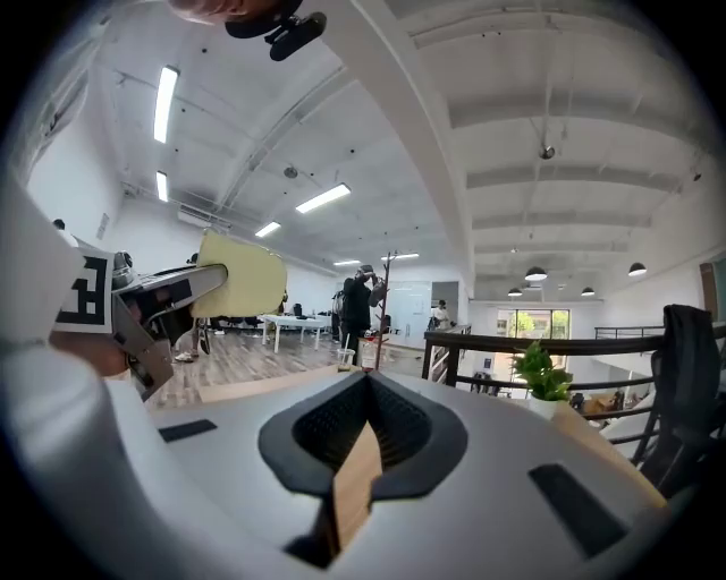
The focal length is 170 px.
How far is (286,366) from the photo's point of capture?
273.1cm

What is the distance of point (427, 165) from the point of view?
3.426ft

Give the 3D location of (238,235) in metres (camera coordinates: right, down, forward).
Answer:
(-4.313, -1.806, 4.901)

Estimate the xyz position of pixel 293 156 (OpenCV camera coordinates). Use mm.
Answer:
(-1356, -2446, 2590)

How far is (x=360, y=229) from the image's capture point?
5.426m

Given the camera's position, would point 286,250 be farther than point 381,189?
Yes

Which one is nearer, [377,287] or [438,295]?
[377,287]

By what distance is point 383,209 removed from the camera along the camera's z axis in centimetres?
417.3

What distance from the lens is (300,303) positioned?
6.384m

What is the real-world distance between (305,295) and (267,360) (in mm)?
3920

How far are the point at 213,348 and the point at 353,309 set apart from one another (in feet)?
9.958

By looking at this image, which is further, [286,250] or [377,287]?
[286,250]

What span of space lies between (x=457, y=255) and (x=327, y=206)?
3.481 metres

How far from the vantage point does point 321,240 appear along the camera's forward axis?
6634mm

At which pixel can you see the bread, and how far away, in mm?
(245, 274), 196 mm

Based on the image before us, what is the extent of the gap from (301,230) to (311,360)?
4544mm

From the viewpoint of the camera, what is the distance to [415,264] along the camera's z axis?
238.16 inches

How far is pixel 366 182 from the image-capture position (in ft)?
10.838
